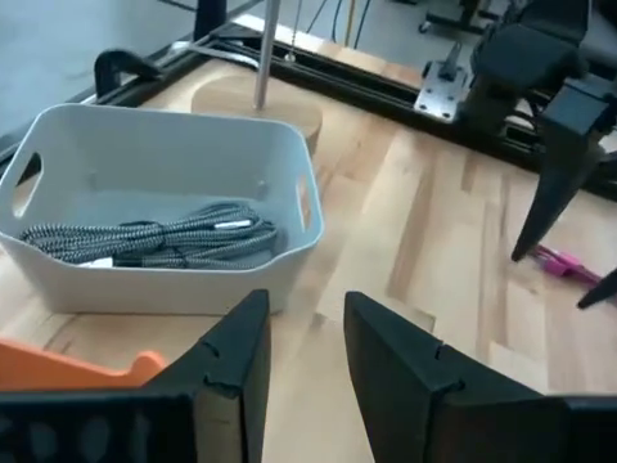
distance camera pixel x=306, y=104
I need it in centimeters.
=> 45.8 centimeters, roughly.
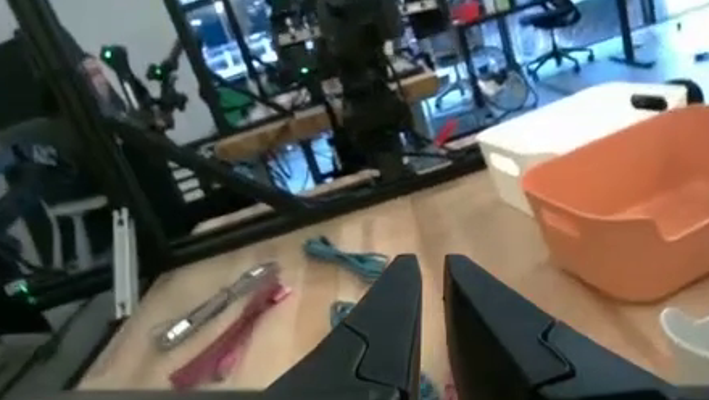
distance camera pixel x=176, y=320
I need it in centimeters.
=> 59.9 centimeters, roughly.
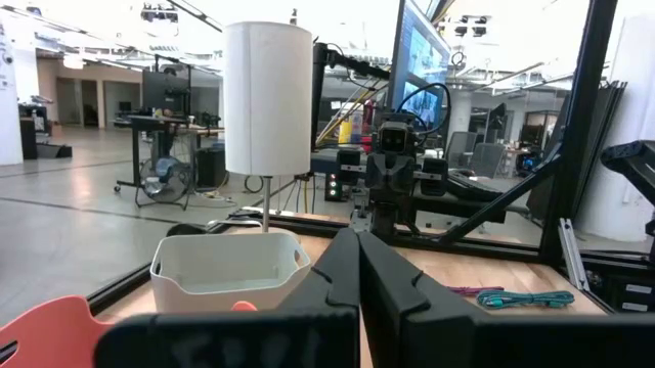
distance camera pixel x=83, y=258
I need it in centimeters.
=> 209.0 centimeters, roughly.
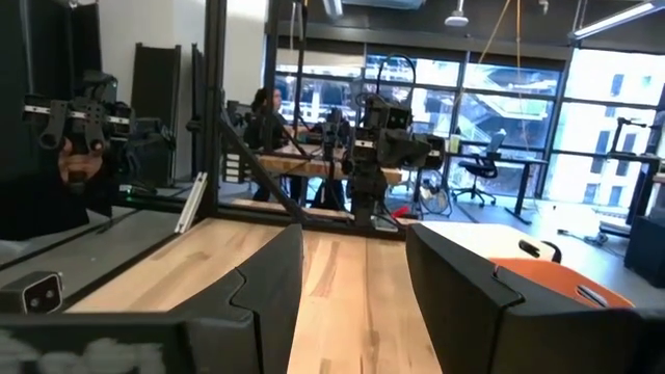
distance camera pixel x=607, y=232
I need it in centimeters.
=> 395.9 centimeters, roughly.
